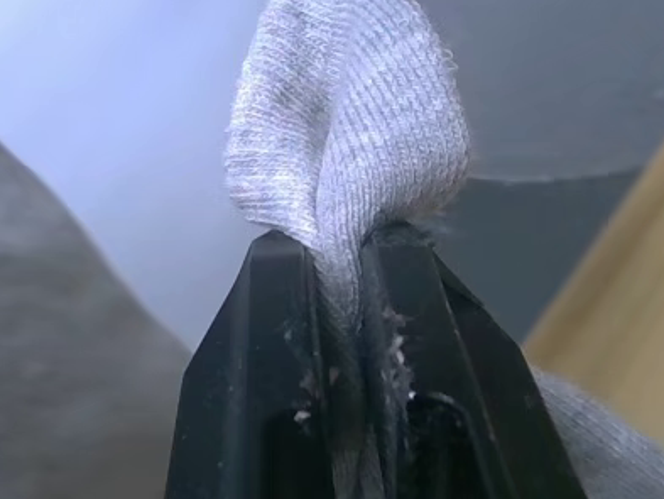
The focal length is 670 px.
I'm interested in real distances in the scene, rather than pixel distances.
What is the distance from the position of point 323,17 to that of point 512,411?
0.067 m

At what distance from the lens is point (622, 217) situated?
9.30 inches

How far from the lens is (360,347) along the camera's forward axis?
0.268 feet

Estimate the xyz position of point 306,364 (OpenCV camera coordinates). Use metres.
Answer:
(-0.002, 0.011, 0.069)

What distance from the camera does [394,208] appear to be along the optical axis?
0.091 metres

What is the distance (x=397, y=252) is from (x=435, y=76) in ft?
0.097

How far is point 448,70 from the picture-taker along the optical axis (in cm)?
9.8

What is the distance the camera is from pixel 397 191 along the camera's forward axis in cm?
9.2

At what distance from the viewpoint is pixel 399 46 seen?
0.098 m

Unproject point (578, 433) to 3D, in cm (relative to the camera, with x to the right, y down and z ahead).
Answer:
(3.2, 2.4, 9.1)

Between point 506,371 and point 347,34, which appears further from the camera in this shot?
point 347,34

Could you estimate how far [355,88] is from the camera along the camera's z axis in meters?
0.097

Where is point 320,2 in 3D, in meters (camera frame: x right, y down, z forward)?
(-0.002, -0.040, 0.105)

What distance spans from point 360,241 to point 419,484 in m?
0.033

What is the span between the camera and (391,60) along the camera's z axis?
3.82 inches

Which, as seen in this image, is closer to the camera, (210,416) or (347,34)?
(210,416)

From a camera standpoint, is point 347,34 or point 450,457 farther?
point 347,34

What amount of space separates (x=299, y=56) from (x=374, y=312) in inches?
1.88

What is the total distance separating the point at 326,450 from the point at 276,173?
1.82 inches

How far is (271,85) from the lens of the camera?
4.04 inches

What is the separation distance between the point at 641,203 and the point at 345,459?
7.59 inches
